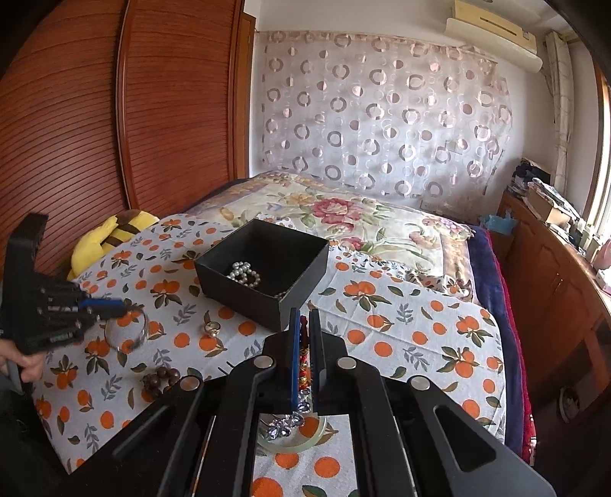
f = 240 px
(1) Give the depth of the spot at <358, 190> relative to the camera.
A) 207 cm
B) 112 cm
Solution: A) 207 cm
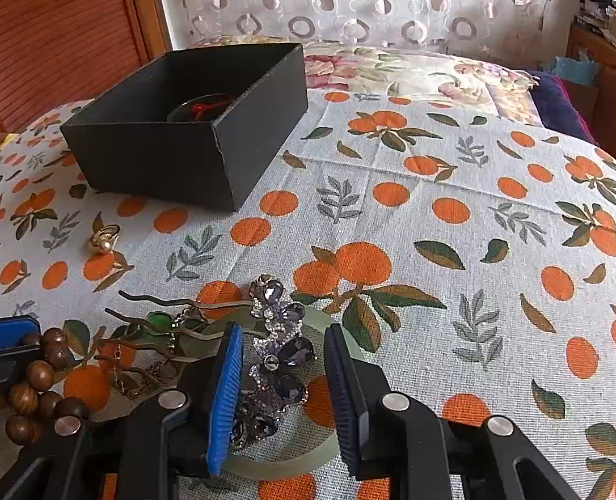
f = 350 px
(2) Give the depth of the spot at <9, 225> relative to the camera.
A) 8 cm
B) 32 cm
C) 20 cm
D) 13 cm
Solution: C) 20 cm
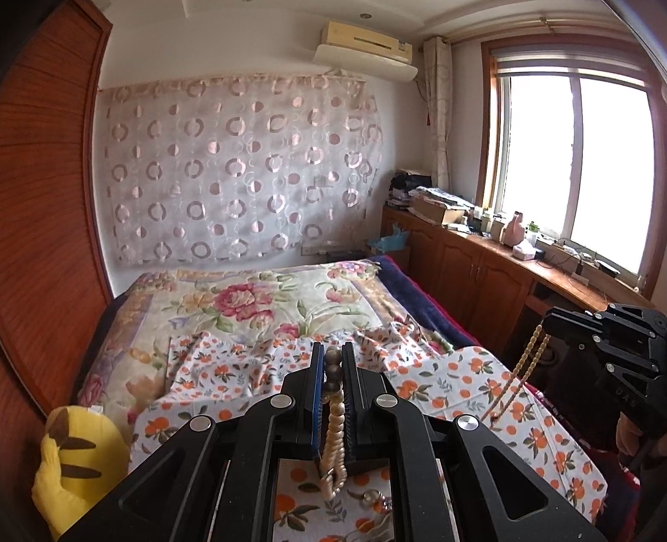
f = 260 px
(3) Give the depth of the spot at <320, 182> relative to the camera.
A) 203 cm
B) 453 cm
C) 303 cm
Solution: A) 203 cm
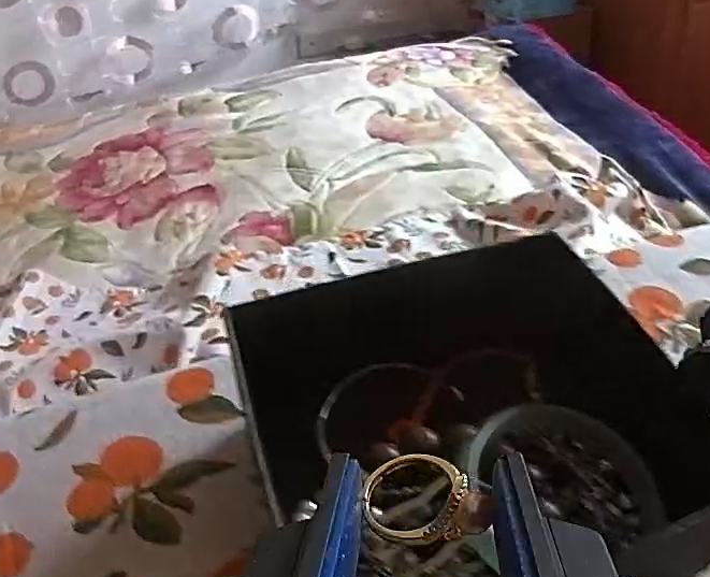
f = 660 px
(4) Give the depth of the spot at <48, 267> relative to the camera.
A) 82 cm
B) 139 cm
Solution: A) 82 cm
